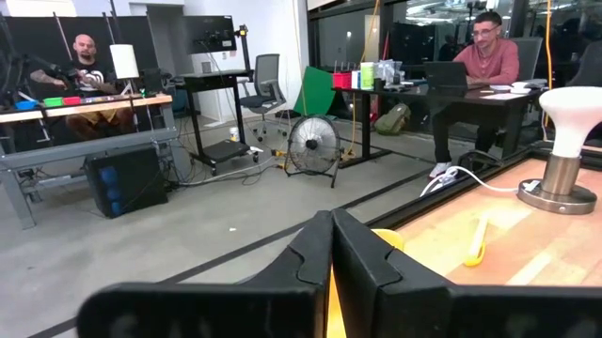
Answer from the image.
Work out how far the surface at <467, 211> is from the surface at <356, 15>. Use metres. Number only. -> 4.290
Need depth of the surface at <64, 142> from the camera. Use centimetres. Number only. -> 213.6
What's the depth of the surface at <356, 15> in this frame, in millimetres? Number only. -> 4134
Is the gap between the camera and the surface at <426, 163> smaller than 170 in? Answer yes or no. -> Yes
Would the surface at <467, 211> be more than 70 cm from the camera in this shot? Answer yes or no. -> No
